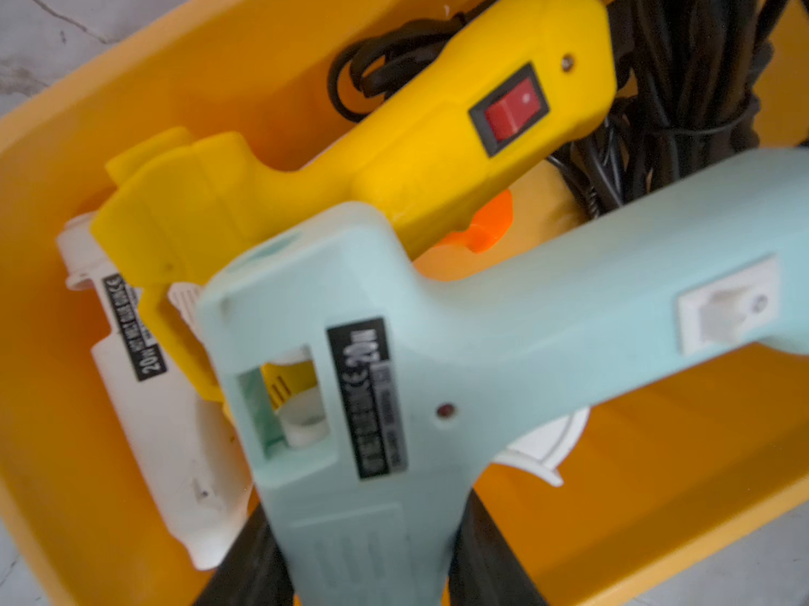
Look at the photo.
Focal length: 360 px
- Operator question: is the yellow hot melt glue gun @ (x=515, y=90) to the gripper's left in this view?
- no
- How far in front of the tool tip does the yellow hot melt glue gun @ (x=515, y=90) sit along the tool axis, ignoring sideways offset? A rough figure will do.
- 2 centimeters
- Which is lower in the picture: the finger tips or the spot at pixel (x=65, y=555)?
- the spot at pixel (x=65, y=555)
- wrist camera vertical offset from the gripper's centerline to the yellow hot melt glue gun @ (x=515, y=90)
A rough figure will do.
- 9 centimeters up
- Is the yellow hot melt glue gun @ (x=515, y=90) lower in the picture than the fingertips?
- no
